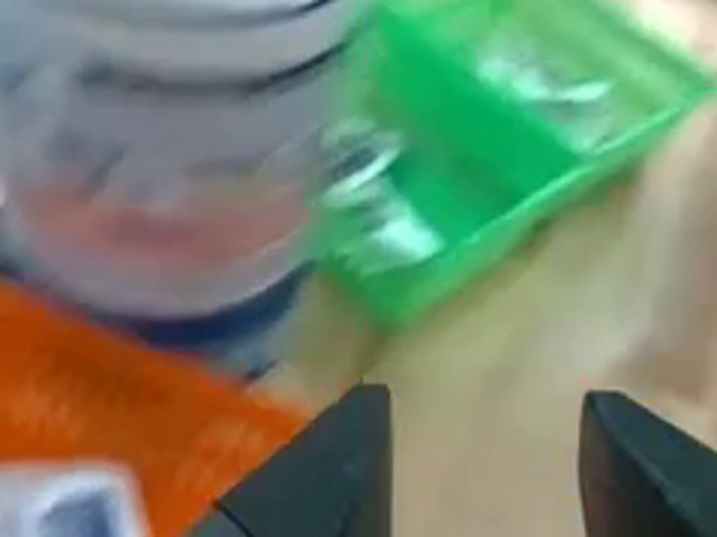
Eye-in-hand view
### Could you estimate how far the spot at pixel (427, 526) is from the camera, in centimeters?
35.4 cm

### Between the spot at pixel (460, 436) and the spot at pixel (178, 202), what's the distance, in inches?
6.4 in

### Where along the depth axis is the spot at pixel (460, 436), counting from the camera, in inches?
15.1 in

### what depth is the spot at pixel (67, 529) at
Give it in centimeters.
32.4 cm

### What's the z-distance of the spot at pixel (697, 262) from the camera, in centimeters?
47.5 cm

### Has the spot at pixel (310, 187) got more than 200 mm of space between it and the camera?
Yes

